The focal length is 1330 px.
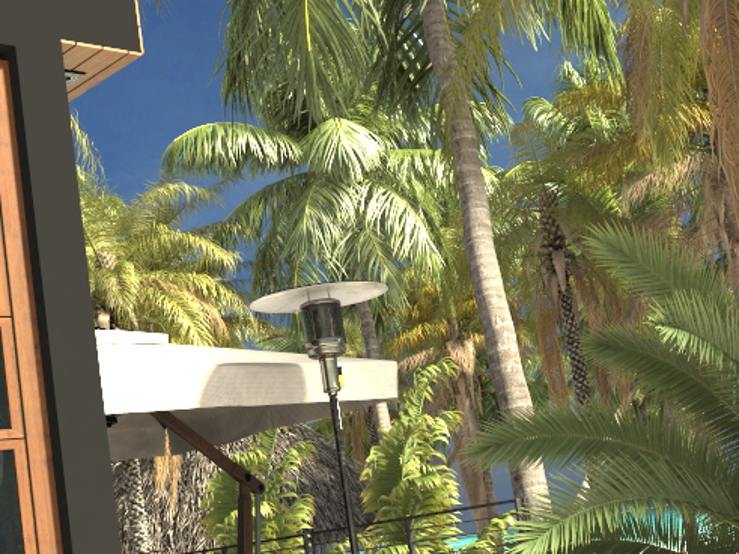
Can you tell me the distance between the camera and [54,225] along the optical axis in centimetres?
511

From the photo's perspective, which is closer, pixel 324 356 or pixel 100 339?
pixel 324 356

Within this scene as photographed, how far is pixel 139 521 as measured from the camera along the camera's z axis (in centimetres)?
2363

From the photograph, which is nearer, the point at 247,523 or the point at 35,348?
the point at 35,348

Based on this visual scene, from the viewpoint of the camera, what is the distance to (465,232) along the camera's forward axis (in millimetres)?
15513

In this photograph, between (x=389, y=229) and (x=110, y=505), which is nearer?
(x=110, y=505)

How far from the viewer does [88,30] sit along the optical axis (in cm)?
542

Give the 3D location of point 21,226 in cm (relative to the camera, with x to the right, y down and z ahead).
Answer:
(-129, -18, 509)

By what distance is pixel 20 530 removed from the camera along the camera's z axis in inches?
190

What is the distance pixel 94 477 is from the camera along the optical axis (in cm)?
495

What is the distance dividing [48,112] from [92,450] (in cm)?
130

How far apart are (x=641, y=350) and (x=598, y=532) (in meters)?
1.37

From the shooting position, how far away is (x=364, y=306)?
32.7 m

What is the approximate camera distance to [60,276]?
16.6ft

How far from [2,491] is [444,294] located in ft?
64.5

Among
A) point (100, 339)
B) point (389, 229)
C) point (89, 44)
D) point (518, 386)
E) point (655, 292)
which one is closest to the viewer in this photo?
point (89, 44)

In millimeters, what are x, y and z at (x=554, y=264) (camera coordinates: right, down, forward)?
(3356, -231, 24047)

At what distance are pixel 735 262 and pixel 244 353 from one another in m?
15.4

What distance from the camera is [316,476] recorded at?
84.4 ft

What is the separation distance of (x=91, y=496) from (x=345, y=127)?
83.5 feet

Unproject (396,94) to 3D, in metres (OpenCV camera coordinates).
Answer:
(0.38, -2.46, 18.17)

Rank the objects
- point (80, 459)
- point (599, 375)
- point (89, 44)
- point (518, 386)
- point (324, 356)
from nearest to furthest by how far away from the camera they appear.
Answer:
point (80, 459), point (89, 44), point (324, 356), point (518, 386), point (599, 375)

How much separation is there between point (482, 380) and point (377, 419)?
629 inches
